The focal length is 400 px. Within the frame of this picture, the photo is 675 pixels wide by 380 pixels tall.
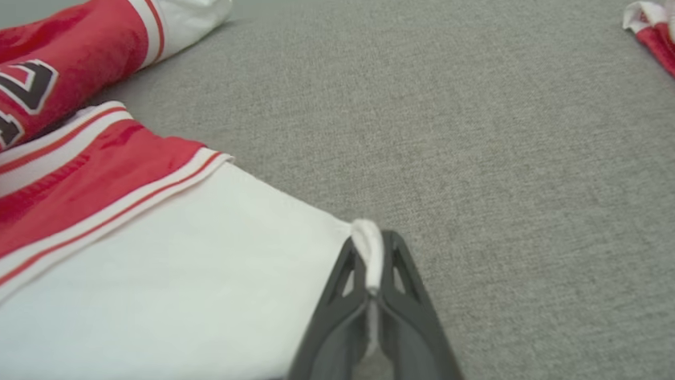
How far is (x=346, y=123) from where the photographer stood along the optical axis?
0.178 m

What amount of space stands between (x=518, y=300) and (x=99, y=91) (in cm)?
26.0

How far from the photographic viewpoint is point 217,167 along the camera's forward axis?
0.159 metres

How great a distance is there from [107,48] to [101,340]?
0.177 m

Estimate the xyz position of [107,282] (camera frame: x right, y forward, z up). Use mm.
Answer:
(-75, 131, -30)

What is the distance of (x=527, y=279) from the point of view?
114 mm

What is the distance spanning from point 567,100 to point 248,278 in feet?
0.479

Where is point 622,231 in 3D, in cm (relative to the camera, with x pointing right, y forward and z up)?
(9.0, 11.9, -1.3)

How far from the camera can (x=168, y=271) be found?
0.131 m

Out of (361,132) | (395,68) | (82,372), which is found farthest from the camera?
(395,68)

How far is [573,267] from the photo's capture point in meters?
0.114

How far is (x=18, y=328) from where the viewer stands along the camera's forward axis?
121 millimetres

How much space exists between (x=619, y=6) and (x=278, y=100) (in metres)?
0.193

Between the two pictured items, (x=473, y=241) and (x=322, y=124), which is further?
(x=322, y=124)

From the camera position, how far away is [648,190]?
0.126 metres

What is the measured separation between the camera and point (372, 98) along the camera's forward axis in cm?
18.8

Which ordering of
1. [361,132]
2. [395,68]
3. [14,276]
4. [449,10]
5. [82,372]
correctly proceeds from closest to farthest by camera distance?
[82,372] → [14,276] → [361,132] → [395,68] → [449,10]

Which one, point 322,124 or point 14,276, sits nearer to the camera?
point 14,276

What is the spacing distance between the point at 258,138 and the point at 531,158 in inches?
4.53

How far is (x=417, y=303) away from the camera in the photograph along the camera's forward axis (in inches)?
3.00

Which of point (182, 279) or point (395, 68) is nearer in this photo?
point (182, 279)

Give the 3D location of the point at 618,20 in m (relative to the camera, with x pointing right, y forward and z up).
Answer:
(0.146, 0.199, 0.088)

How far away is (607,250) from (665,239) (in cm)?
1.9
